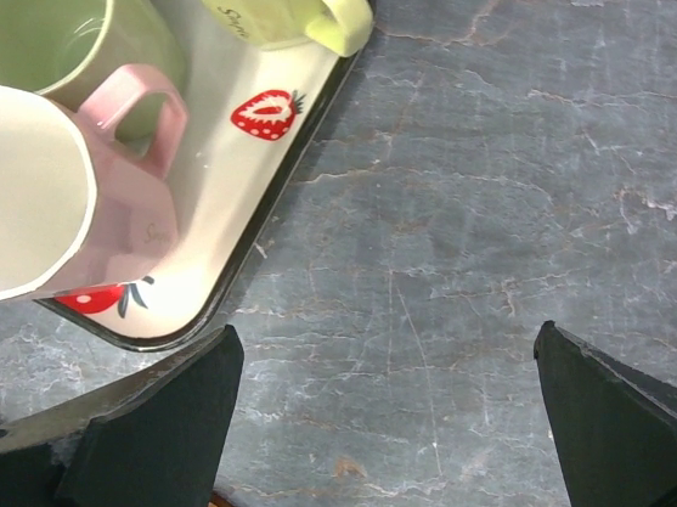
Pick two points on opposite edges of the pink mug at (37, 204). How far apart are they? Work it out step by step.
True span ≈ 7.8 cm
Opposite edges: (23, 91), (49, 295)
Span in pixels = √((49 − 23)² + (295 − 91)²) = 206 px
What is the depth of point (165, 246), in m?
0.277
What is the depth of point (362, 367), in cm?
31.3
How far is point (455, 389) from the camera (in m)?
0.312
